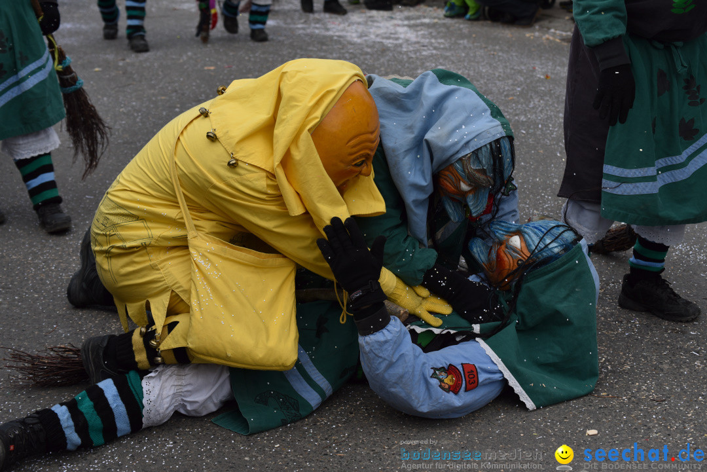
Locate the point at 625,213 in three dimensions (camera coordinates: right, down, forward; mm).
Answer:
(879, -72, 2176)

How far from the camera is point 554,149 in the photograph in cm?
392

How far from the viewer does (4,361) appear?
2.18 metres

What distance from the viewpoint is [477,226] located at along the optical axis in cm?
226

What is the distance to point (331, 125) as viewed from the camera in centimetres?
171

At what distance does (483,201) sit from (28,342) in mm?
1602

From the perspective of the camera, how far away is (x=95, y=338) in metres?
1.96

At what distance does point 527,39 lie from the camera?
6.04 m

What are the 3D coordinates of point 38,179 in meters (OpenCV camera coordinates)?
(-1.43, -0.26, 3.06)

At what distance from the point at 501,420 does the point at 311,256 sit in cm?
70

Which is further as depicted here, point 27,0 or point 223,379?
point 27,0

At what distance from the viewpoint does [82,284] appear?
244 cm

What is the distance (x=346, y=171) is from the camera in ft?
5.84

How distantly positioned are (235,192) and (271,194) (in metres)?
0.10

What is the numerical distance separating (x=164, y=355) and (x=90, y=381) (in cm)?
34

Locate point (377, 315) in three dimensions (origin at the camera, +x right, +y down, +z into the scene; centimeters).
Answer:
(6, 21, 173)

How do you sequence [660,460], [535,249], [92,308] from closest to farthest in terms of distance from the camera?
[660,460] < [535,249] < [92,308]

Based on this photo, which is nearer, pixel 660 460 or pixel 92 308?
pixel 660 460

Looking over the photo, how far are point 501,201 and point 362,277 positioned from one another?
0.72 m

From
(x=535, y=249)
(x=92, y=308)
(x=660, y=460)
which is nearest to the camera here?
(x=660, y=460)

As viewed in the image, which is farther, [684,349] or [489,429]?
[684,349]

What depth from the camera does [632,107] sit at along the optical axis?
212cm

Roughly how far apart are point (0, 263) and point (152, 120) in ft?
5.64
